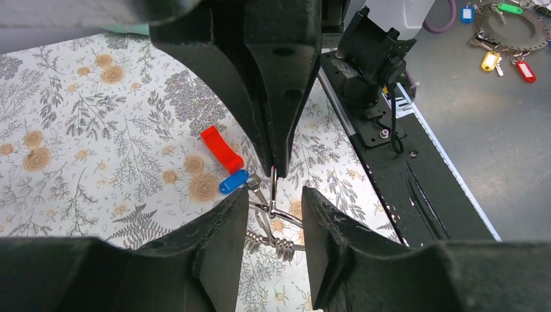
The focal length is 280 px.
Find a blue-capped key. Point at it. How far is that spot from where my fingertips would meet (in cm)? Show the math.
Where the fingertips would meet: at (272, 194), depth ≈ 14.9 cm
Blue-capped key: at (238, 178), depth ≈ 41.0 cm
Ahead = object depth − fingertip depth = 41.0 − 14.9 = 26.1 cm
Right of the fingertips ≈ -5.4 cm
Down from the fingertips ≈ 1.0 cm
Distance = √(ahead² + right² + down²) = √(26.1² + (-5.4)² + 1.0²) = 26.7 cm
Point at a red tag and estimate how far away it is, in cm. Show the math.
Location: (527, 73)
Edges: (519, 61), (533, 82)
Size in pixels = √((533 − 519)² + (82 − 61)²) = 25 px
True size ≈ 4.5 cm
Distance = focal length × true size ÷ size in pixels = 280 × 4.5 ÷ 25 = 50.4 cm
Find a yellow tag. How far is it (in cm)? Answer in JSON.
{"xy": [490, 60], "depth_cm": 51.1}
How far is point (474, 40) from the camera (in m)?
0.534
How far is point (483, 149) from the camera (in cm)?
43.8
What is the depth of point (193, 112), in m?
0.462
